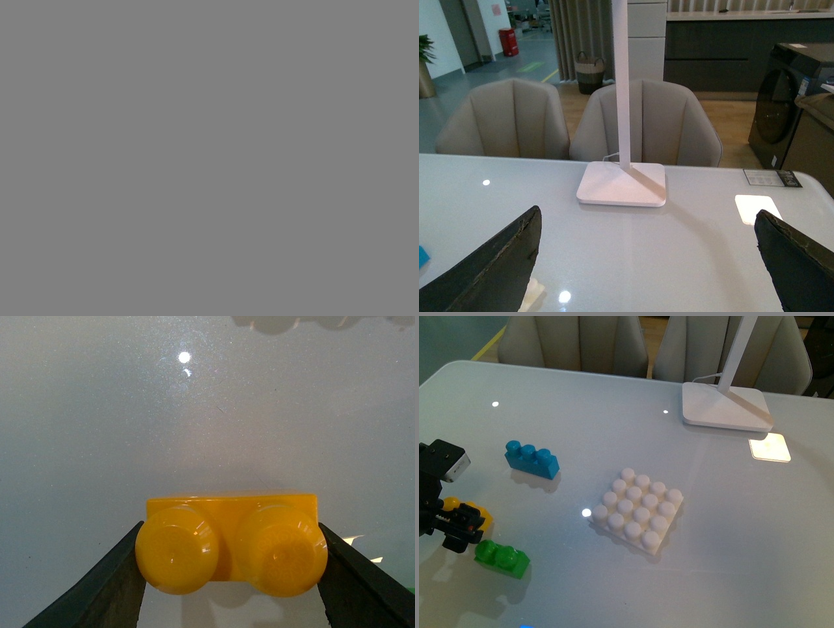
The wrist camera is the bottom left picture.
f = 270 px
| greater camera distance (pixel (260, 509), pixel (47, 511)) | pixel (47, 511) |
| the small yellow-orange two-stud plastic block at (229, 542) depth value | 4 in |
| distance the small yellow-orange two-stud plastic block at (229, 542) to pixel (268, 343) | 4 in |
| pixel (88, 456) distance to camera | 6 in |
